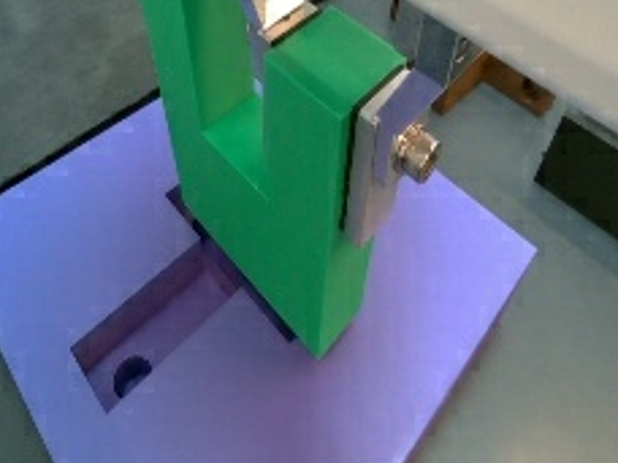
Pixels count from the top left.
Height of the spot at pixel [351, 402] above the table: 54 mm
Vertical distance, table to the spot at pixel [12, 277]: 54 mm
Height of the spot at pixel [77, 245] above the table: 53 mm
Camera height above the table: 225 mm
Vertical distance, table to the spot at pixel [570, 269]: 0 mm
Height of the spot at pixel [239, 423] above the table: 53 mm
